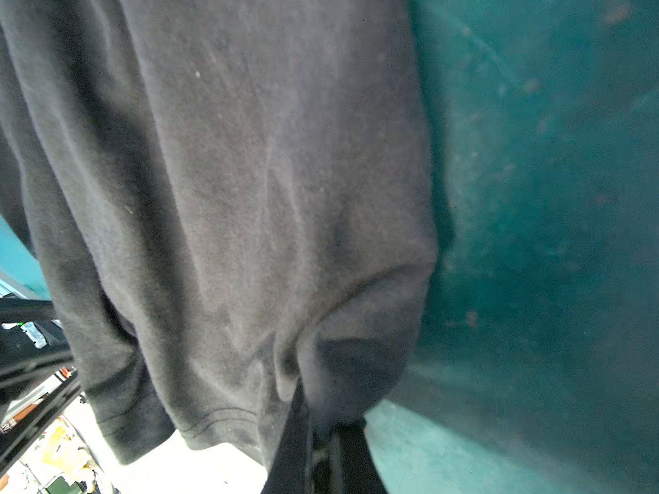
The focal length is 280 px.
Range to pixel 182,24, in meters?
0.058

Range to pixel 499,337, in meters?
0.073

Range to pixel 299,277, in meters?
0.076

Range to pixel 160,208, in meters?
0.089

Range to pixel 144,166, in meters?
0.082

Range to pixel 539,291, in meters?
0.065

